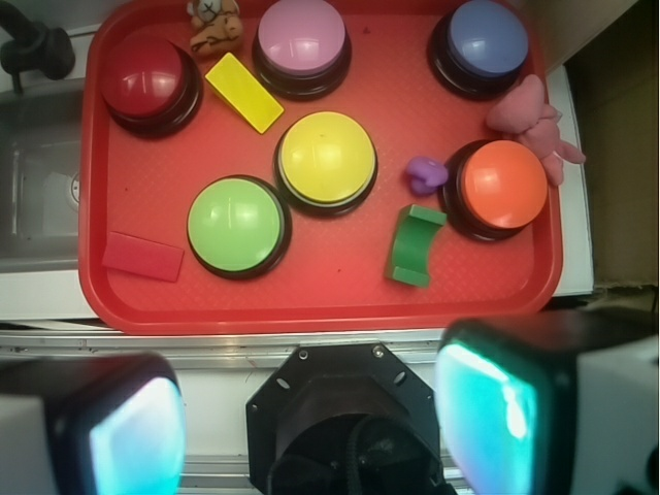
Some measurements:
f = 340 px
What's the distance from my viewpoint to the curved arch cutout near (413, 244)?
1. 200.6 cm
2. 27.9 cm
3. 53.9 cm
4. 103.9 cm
2
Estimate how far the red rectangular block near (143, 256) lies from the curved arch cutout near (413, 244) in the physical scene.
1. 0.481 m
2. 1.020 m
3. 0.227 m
3
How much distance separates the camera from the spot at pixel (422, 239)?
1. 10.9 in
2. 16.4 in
1
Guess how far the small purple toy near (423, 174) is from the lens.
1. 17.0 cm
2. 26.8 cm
2
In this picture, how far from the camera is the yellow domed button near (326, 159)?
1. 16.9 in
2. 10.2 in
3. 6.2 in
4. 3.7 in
2
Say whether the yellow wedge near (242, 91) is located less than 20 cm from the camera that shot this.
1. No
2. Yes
1
